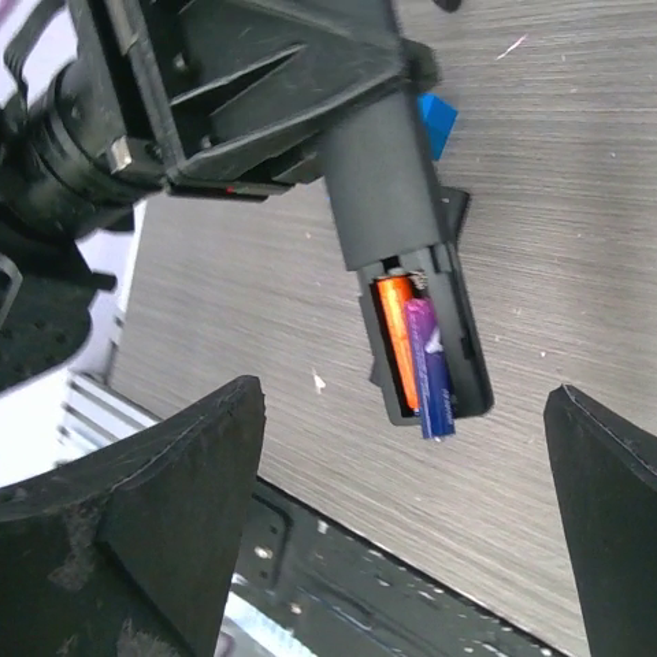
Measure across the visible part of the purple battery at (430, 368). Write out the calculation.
Real size ≈ 4.3 cm
Edge pixels: (420, 299), (440, 438)
Size in pixels = sqrt((440 - 420)^2 + (438 - 299)^2) = 140 px
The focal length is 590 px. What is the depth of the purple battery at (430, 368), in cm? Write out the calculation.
Distance = focal length * real size / size in pixels = 590 * 4.3 / 140 = 18.1 cm
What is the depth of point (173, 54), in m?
0.197
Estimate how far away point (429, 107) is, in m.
0.410
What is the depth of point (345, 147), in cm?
19.0
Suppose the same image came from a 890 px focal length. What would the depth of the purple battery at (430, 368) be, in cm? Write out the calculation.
Distance = focal length * real size / size in pixels = 890 * 4.3 / 140 = 27.3 cm
